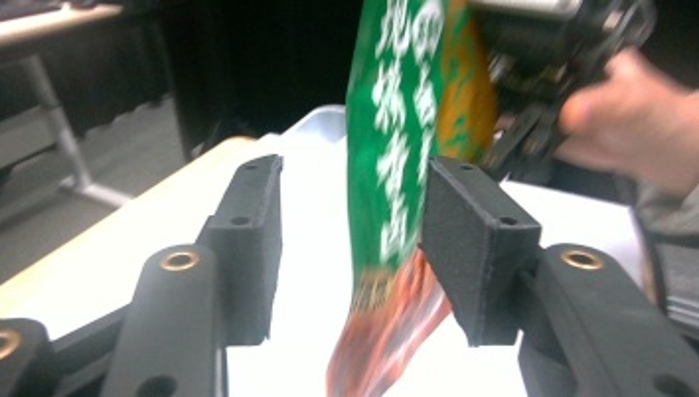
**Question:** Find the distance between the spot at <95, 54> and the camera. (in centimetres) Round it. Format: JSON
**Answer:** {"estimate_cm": 206}

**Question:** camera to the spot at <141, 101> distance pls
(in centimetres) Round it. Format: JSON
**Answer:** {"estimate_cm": 234}

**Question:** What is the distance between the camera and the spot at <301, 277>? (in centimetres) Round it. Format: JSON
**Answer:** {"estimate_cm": 41}

